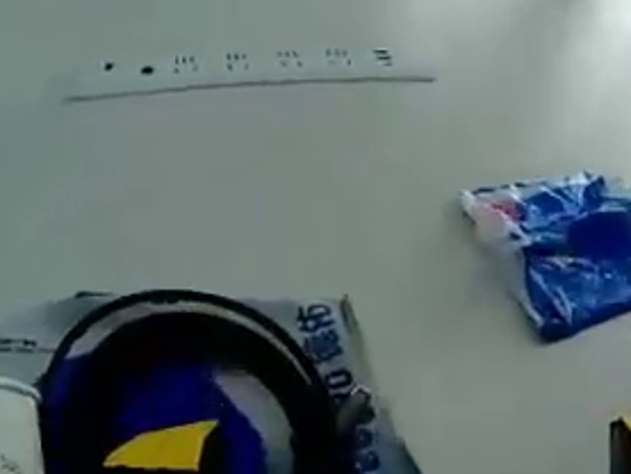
The z-distance from the camera to the blue tissue pack near (572, 251) is ten inches.
The z-distance from the camera to the white power strip near (244, 71) is fourteen inches.
The z-distance from the camera to pixel (429, 101) is fourteen inches.
The z-distance from the camera to pixel (267, 440) is seven inches.
